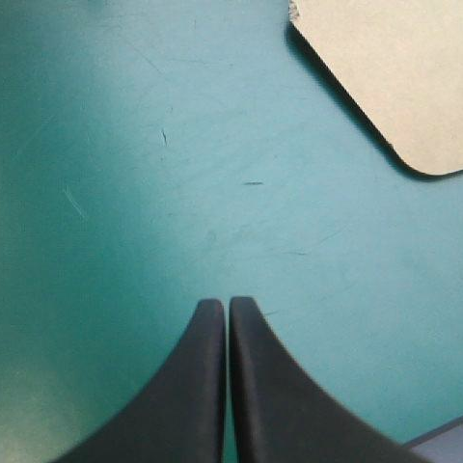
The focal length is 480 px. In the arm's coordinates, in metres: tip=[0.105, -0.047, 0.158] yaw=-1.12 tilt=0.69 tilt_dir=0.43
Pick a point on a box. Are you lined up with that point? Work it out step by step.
Box: at (420, 78)
Spot straight below the gripper: (224, 349)
Offset right in the image ≈ 0.106 m
Offset up in the image ≈ 0.134 m
Image right, in the arm's axes = (cos(yaw), sin(yaw)) = (cos(-1.12), sin(-1.12)) = (0.436, -0.900)
Image up, in the arm's axes = (-sin(yaw), cos(yaw)) = (0.900, 0.436)
Move = offset right * image right + offset up * image up = 0.106 * (0.436, -0.900) + 0.134 * (0.900, 0.436) = (0.167, -0.037) m
Goal = tip + move = (0.105, -0.047) + (0.167, -0.037) = (0.272, -0.084) m
Length of the move = sqrt(0.167^2 + (-0.037)^2) = 0.171 m
Lined up (within 0.02 m)? 0.171 >= 0.02, so no
